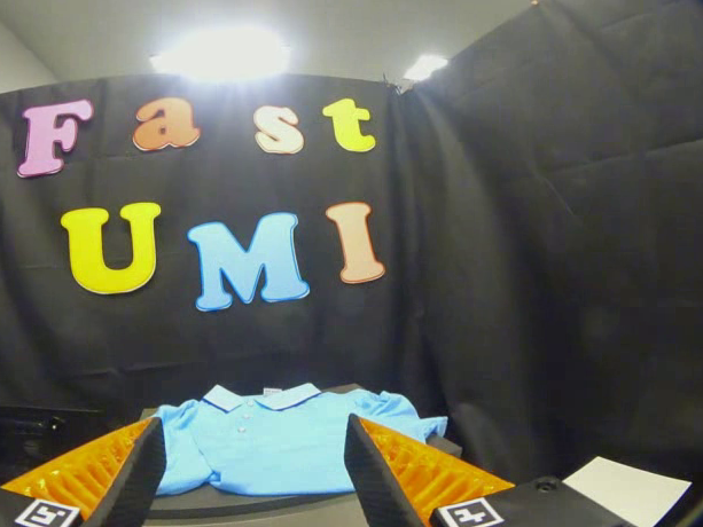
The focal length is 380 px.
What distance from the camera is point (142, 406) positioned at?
3.170 ft

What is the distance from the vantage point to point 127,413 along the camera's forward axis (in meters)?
0.938

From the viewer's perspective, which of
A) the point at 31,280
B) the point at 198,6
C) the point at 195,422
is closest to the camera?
the point at 195,422

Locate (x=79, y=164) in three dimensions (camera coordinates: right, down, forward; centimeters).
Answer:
(-89.1, -40.6, 98.6)

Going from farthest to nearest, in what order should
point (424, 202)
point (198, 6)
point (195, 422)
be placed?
1. point (198, 6)
2. point (424, 202)
3. point (195, 422)

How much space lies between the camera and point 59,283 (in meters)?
0.910

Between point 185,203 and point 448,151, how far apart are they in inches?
36.33

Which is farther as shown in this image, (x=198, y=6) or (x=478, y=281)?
(x=198, y=6)

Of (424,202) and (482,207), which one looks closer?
(482,207)

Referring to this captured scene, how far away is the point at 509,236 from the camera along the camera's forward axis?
3.424 ft

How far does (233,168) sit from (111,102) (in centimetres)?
57.5

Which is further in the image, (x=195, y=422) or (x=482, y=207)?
(x=482, y=207)

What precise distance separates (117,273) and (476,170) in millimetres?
1211

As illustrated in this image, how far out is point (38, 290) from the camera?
0.862m

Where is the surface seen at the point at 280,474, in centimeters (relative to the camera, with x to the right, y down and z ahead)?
(-6.8, 28.1, 36.6)

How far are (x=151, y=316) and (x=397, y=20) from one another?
2.855 metres

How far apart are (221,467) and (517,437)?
912 millimetres

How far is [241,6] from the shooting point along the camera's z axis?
191.4 cm

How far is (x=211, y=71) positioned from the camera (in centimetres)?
127.5

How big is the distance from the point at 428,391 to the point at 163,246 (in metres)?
1.053

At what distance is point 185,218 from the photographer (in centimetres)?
112.2

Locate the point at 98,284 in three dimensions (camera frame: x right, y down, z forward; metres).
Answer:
(-0.781, 0.072, 0.977)

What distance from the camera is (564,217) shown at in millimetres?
889
